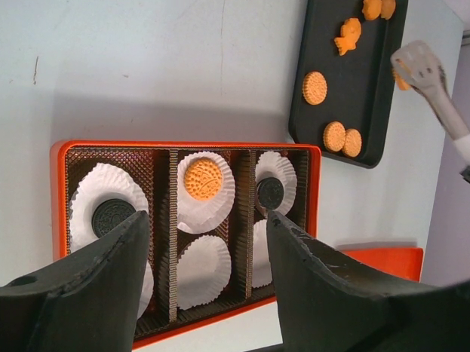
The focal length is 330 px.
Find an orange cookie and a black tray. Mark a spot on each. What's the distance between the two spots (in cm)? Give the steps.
Orange cookie: pixel (203, 173), depth ≈ 38.2 cm
Black tray: pixel (356, 71), depth ≈ 54.8 cm
Difference in the image plane ≈ 31.1 cm
Depth difference = 54.8 − 38.2 = 16.6 cm
Straight-line distance = √(difference in the image plane² + depth difference²) = √(31.1² + 16.6²) = 35.3 cm
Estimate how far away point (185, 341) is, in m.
0.413
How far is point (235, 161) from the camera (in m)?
0.399
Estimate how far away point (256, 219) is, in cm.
42.9
